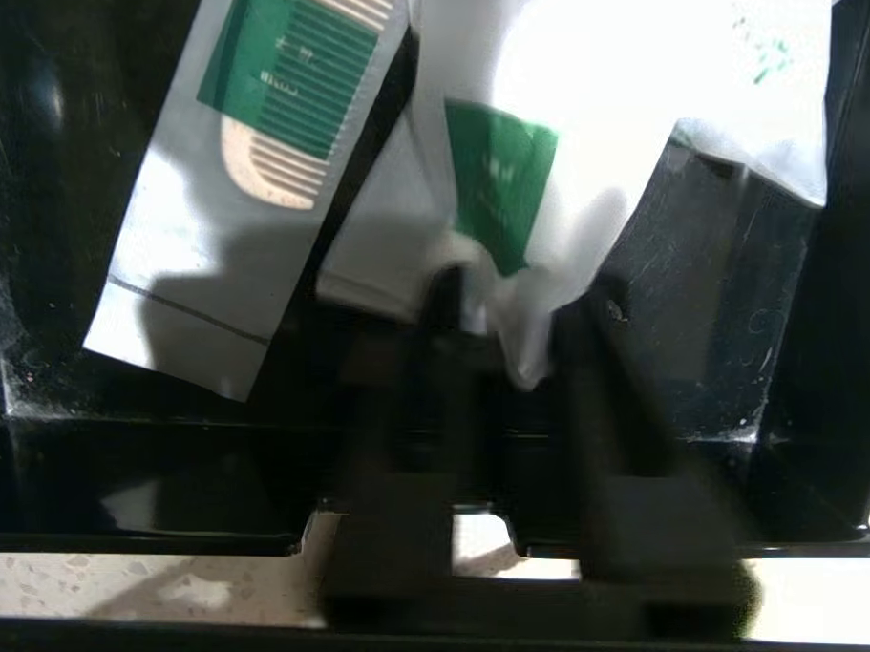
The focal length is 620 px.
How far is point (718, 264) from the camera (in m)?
0.158
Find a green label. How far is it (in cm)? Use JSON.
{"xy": [505, 147], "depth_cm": 11.4}
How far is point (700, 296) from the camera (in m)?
0.160
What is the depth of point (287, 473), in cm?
14.2
